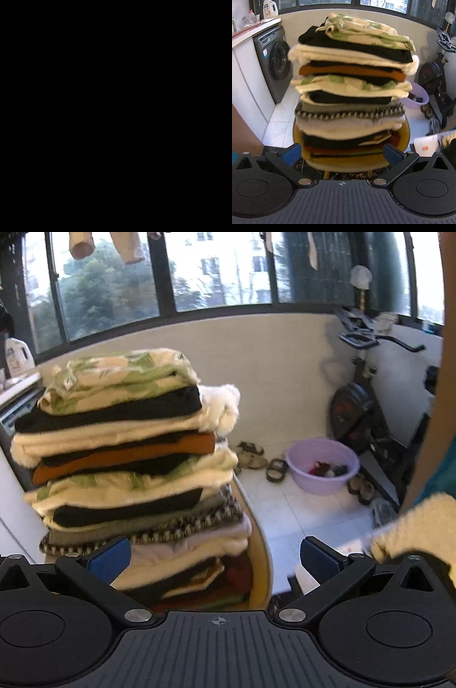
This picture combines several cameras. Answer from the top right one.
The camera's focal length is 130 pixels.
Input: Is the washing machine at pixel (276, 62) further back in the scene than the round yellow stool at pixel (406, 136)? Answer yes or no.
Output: yes
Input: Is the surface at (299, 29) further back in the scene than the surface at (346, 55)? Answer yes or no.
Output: yes
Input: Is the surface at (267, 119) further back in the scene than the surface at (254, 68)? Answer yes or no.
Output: yes
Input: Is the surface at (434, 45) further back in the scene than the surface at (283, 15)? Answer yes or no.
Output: yes
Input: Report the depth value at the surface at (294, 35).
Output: 4.4 feet
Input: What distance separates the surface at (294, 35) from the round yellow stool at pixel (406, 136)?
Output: 5.4 feet
